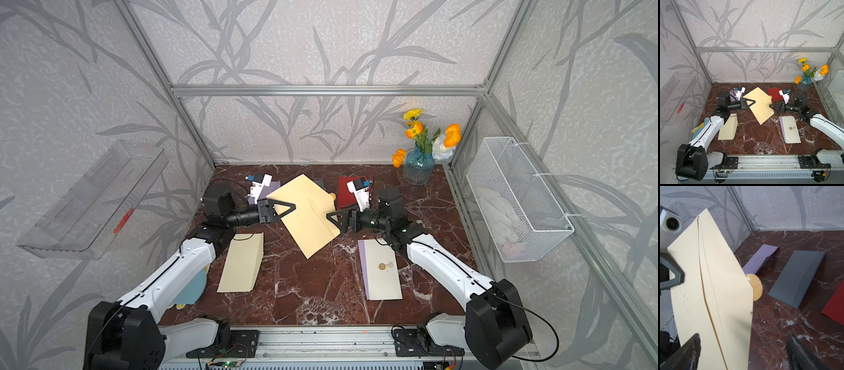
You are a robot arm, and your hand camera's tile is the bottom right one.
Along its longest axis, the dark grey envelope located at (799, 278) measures 22 cm.
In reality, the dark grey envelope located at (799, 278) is 11 cm wide.
